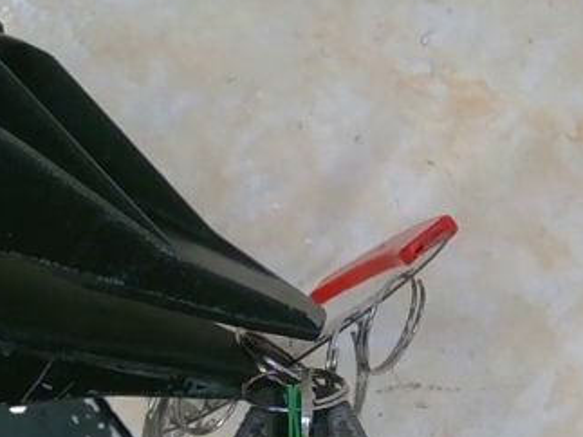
What's the z-distance of the surface at (397, 217) from the camera, in m? -> Approx. 0.296 metres.
Find which of the surface at (466, 255) and the surface at (123, 145) lies farther from the camera. -> The surface at (466, 255).
If you measured from the camera, would the surface at (287, 401) or the surface at (574, 300) be closer? -> The surface at (287, 401).
depth from camera for the surface at (574, 414)
(in m) -> Approx. 0.291 metres.
How far back from the lens is the surface at (212, 365), in m? -> Approx. 0.141 metres.
how far is the surface at (287, 401) from the surface at (466, 255) in real life
(in m) -> Approx. 0.178 metres.
How far is the surface at (212, 365) located from the surface at (574, 414), in m? -> Approx. 0.201 metres.
What's the spatial distance between the surface at (123, 145) and the surface at (397, 217), in m? -> Approx. 0.158 metres.
